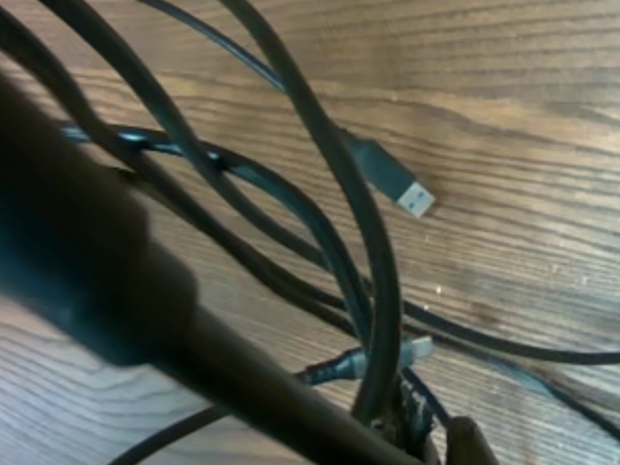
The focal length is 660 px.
In camera coordinates, the spot at pixel (535, 325) has a depth of 25.9 cm.
The distance from the camera to the spot at pixel (545, 215) comes out to 25.5 cm.
Of the spot at pixel (459, 113) and the spot at pixel (1, 421), the camera is closer to the spot at pixel (459, 113).
From where the picture was taken, the spot at pixel (217, 457) is about 37.5 cm away.
Of the spot at pixel (451, 213) and the spot at pixel (209, 92), the one sitting further away is the spot at pixel (209, 92).
